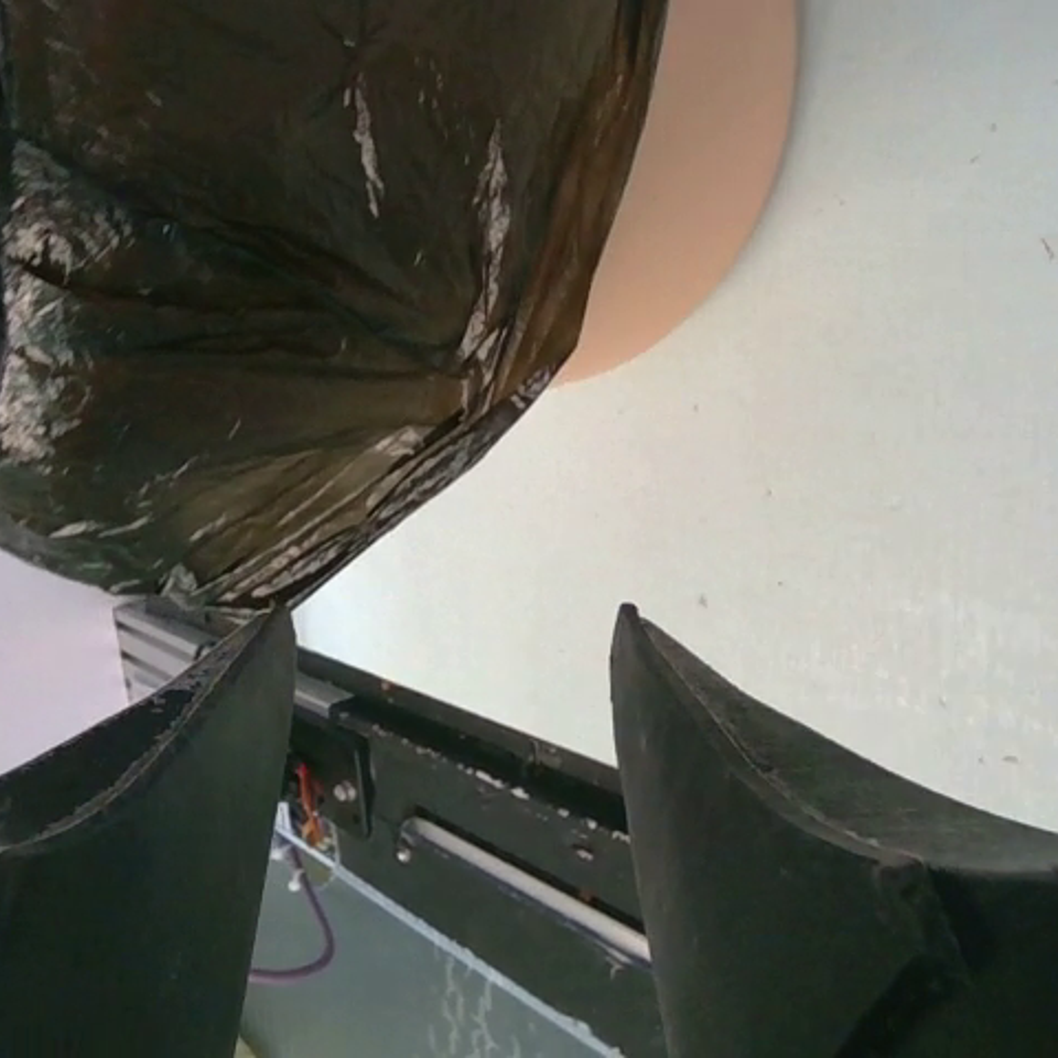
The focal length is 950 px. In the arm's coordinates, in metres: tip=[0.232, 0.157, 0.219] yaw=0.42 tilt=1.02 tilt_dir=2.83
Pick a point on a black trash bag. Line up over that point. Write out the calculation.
Black trash bag: at (208, 225)
Where the gripper would land: (1000, 457)
Offset right in the image ~ -0.049 m
Offset up in the image ~ 0.062 m
Image right, in the arm's axes = (cos(yaw), sin(yaw)) = (cos(0.42), sin(0.42)) = (0.913, 0.408)
Image up, in the arm's axes = (-sin(yaw), cos(yaw)) = (-0.408, 0.913)
Move = offset right * image right + offset up * image up = -0.049 * (0.913, 0.408) + 0.062 * (-0.408, 0.913) = (-0.070, 0.037) m
Goal = tip + move = (0.232, 0.157) + (-0.070, 0.037) = (0.162, 0.194) m
Length of the move = sqrt((-0.070)**2 + 0.037**2) = 0.079 m
Already lined up (within 0.02 m)? 0.079 >= 0.02, so no
